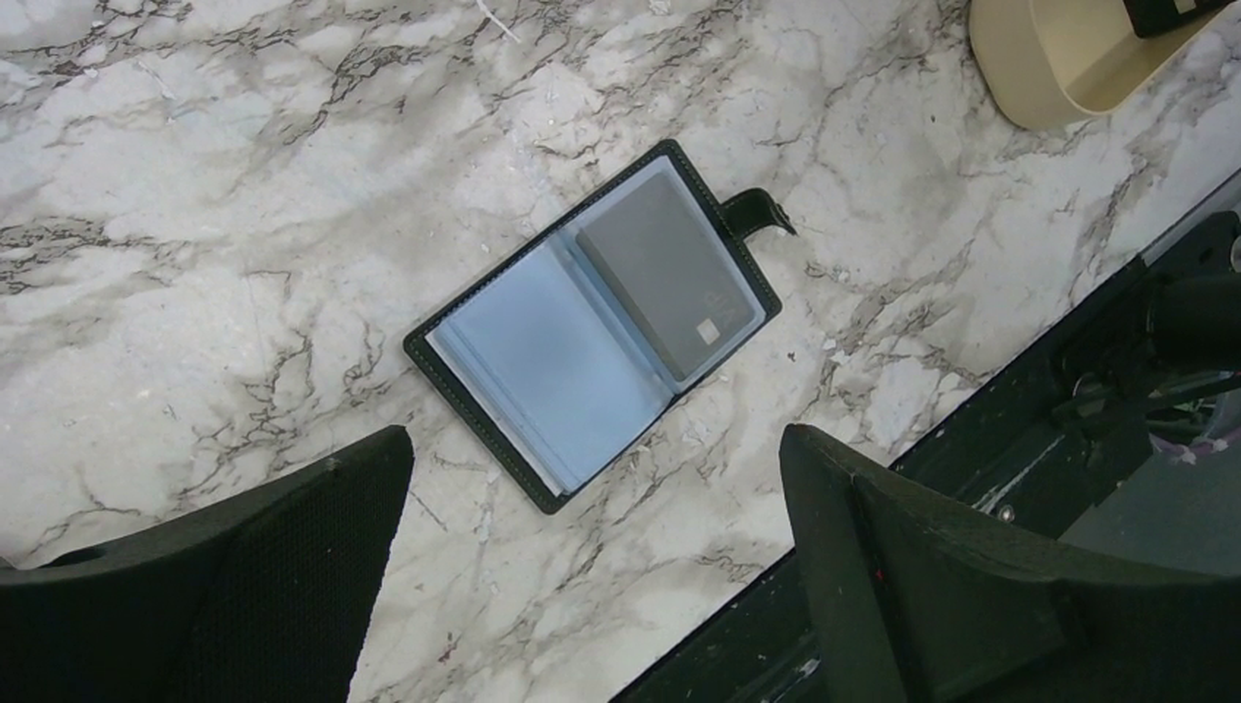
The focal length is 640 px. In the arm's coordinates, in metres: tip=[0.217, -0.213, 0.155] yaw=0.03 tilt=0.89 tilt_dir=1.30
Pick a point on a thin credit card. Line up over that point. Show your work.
Thin credit card: at (669, 274)
Where the gripper would land: (500, 390)
Offset right in the image ≈ 0.079 m
Offset up in the image ≈ 0.052 m
Image right, in the arm's axes = (cos(yaw), sin(yaw)) = (cos(0.03), sin(0.03)) = (1.000, 0.030)
Image up, in the arm's axes = (-sin(yaw), cos(yaw)) = (-0.030, 1.000)
Move = offset right × image right + offset up × image up = 0.079 × (1.000, 0.030) + 0.052 × (-0.030, 1.000) = (0.077, 0.054) m
Target = tip + move = (0.217, -0.213) + (0.077, 0.054) = (0.294, -0.159) m
Length of the move = √(0.077² + 0.054²) = 0.094 m
Lined up before the move (within 0.02 m)? 0.094 ≥ 0.02, so no
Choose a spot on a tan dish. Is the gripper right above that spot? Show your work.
Tan dish: at (1036, 59)
Where the gripper would land: (500, 390)
Offset right in the image ≈ 0.278 m
Offset up in the image ≈ 0.169 m
Image right, in the arm's axes = (cos(yaw), sin(yaw)) = (cos(0.03), sin(0.03)) = (1.000, 0.030)
Image up, in the arm's axes = (-sin(yaw), cos(yaw)) = (-0.030, 1.000)
Move = offset right × image right + offset up × image up = 0.278 × (1.000, 0.030) + 0.169 × (-0.030, 1.000) = (0.273, 0.177) m
Target = tip + move = (0.217, -0.213) + (0.273, 0.177) = (0.490, -0.036) m
Length of the move = √(0.273² + 0.177²) = 0.325 m
Lined up (within 0.02 m)? 0.325 ≥ 0.02, so no
